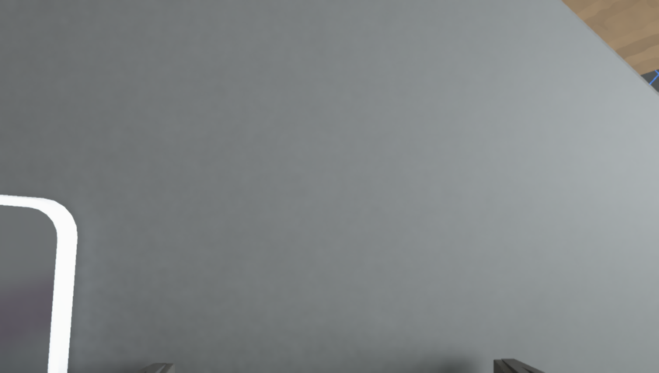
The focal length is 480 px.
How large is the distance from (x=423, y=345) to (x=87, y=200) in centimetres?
11.0

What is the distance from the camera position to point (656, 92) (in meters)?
0.147

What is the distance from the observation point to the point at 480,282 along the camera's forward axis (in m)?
0.146

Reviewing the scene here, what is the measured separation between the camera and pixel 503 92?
0.145 metres

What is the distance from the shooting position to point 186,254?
145mm

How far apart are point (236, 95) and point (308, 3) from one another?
35 millimetres

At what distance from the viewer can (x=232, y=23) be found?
144 millimetres

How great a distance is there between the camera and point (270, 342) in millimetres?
146

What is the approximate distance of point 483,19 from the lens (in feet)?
0.475

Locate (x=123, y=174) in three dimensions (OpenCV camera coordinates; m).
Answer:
(-0.061, -0.004, 0.144)

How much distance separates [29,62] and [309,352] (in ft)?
0.392

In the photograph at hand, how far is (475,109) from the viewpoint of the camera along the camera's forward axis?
145 mm

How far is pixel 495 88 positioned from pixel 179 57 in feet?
0.310

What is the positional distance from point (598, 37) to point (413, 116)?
0.061 m

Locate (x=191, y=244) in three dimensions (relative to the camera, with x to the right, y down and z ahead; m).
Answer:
(-0.041, 0.017, 0.145)

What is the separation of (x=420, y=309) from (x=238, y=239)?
5.9cm

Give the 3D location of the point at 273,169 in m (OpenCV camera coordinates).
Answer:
(-0.017, -0.005, 0.145)

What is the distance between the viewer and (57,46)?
0.469 feet
